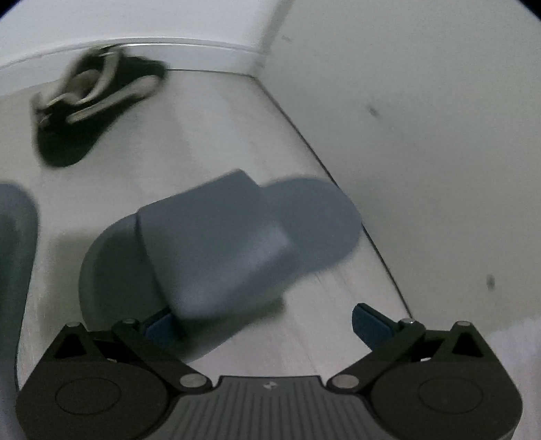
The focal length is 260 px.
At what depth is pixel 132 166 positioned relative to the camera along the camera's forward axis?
0.24 meters

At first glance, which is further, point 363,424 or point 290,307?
point 290,307

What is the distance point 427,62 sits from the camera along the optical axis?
19.7 centimetres

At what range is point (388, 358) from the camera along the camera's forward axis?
2.39 inches

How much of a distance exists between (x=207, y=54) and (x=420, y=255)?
44.4cm

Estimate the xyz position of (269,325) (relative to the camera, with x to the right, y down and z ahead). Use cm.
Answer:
(-0.1, 8.5, 19.8)

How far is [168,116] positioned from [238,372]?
0.31 meters

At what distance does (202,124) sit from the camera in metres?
0.32

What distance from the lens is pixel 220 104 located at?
371 millimetres

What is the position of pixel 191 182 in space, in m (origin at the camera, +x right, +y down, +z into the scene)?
(-0.081, -0.040, 0.257)

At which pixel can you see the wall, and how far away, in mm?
[425,149], 230 mm

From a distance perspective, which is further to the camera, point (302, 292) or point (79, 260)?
point (302, 292)

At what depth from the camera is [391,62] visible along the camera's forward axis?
23.5cm

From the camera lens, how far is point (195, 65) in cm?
38.6

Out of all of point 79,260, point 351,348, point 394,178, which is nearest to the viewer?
point 79,260

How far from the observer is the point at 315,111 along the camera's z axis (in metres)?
0.35

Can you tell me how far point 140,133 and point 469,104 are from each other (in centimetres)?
35.7

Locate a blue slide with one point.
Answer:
[221,249]
